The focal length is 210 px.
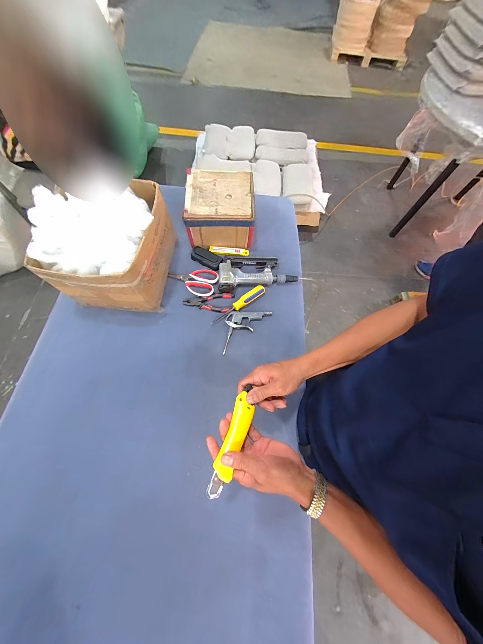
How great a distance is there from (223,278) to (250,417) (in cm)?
41.9

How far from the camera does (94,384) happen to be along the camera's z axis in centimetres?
56.6

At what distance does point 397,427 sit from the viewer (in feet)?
0.796

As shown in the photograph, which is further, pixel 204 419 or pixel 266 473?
pixel 204 419

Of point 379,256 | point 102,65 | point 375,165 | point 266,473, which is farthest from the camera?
point 375,165

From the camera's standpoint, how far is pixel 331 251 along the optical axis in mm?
1721

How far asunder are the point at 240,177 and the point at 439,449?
80.3 centimetres

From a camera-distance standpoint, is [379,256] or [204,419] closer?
[204,419]

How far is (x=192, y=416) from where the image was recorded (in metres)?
0.552

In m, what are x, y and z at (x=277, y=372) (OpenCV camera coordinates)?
(0.064, 0.090, 0.377)

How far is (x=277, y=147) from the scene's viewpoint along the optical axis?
182.5 centimetres

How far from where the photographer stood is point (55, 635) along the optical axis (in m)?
0.382

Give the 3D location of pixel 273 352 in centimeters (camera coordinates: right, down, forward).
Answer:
(9.3, 8.8, 61.6)

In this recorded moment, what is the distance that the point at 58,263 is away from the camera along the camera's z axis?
0.485 m

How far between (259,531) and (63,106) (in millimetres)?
2217

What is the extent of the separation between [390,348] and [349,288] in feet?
4.715

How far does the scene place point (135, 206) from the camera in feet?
1.670

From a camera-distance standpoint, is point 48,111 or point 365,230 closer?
point 48,111

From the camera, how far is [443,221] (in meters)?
1.780

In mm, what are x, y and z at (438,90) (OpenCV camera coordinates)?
(1004, -1183, 1092)

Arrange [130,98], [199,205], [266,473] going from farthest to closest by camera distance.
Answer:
[130,98] > [199,205] > [266,473]

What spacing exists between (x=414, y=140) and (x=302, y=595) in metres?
2.203

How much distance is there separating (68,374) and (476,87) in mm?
2124
